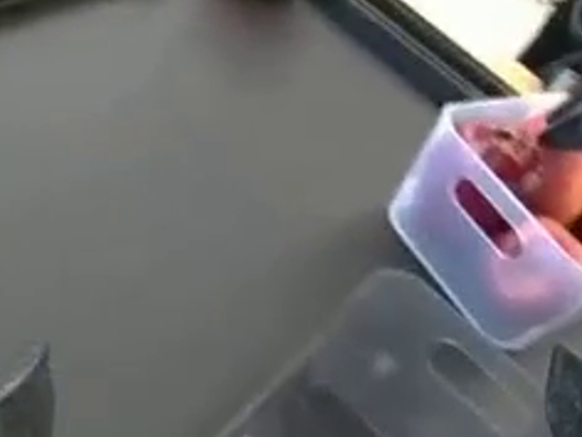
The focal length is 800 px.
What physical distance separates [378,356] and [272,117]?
9.00 inches

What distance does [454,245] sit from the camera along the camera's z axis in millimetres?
517

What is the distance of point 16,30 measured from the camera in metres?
0.486

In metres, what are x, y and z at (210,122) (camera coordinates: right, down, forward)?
(-0.053, -0.062, 0.519)

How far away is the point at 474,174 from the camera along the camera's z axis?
0.488 m

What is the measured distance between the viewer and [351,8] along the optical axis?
27.77 inches

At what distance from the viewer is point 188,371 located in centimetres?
37.5

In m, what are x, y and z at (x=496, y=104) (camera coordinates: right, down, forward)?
(0.131, -0.073, 0.527)

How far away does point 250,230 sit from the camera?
466 mm

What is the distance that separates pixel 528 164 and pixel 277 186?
0.156 meters

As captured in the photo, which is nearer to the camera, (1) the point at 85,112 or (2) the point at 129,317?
(2) the point at 129,317

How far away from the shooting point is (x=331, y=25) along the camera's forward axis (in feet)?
2.269

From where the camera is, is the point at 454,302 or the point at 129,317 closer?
the point at 129,317

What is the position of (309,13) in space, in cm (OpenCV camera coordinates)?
(1.4, -17.4, 68.7)

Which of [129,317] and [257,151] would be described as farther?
[257,151]

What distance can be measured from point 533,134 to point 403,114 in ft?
0.442

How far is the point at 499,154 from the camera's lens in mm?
503

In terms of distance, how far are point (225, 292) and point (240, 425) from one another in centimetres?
8.3

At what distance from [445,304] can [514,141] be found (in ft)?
0.627

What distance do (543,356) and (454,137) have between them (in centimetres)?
15.2

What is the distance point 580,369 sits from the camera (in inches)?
3.96
